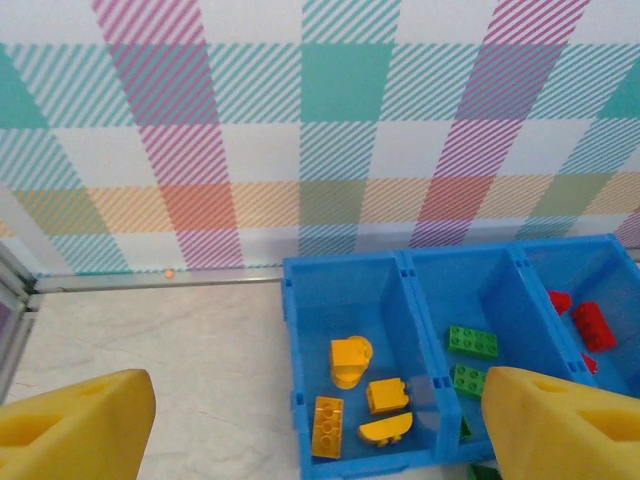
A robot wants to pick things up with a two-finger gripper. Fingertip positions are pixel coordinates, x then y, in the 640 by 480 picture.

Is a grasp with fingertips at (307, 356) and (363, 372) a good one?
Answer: No

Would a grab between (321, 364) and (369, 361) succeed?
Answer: Yes

